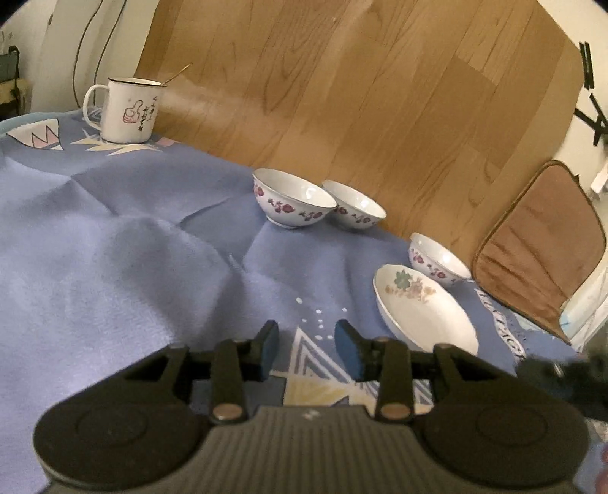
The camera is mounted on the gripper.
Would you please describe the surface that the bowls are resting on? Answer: They are resting on a surface covered with a blue printed cloth.
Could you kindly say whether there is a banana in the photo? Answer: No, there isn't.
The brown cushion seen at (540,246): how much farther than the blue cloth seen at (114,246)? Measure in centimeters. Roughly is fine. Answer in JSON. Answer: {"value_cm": 29}
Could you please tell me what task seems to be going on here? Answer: A gripper seems to be handling or arranging dishes on a cloth-covered surface.
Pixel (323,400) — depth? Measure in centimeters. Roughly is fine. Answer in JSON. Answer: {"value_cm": 14}
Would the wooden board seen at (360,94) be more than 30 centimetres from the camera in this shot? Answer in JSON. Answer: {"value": true}
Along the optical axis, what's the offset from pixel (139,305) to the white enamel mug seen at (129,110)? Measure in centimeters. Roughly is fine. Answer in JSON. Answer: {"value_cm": 15}
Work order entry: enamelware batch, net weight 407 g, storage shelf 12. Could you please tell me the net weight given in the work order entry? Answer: The net weight given is 407 g.
